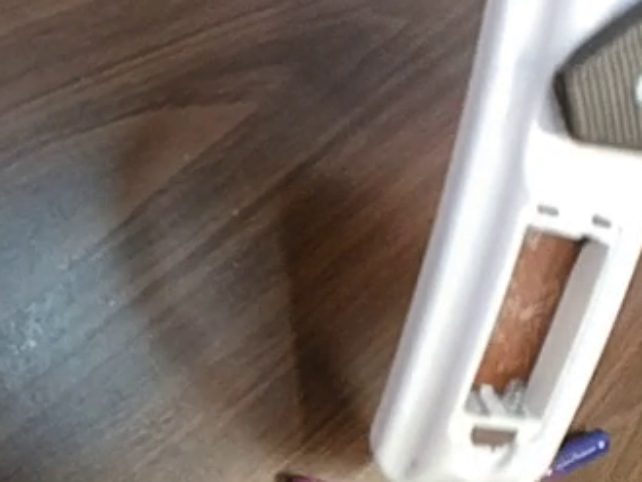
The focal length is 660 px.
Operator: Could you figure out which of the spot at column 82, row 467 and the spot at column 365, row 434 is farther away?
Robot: spot at column 365, row 434
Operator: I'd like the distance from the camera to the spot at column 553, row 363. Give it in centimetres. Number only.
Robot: 14.5
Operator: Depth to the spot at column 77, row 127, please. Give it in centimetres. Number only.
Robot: 17.6
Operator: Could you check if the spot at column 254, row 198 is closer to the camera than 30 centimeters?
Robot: yes
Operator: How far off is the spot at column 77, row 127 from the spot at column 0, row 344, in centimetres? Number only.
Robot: 6.5
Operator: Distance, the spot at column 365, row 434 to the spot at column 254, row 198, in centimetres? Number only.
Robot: 7.9
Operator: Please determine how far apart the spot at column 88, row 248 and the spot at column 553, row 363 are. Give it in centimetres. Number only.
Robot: 12.2
